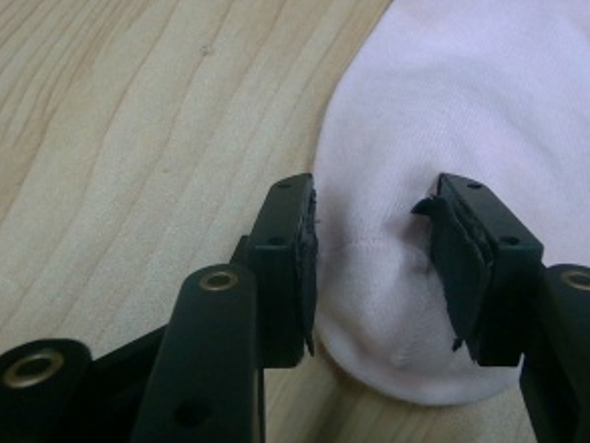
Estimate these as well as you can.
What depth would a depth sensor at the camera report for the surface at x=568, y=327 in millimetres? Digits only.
56
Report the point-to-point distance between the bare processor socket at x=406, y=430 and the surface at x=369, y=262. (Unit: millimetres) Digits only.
bare processor socket not visible
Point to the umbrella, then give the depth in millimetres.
not found
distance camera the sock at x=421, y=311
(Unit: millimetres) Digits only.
87
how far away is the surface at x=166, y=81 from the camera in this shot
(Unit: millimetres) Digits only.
131
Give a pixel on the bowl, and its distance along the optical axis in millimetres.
bowl not found
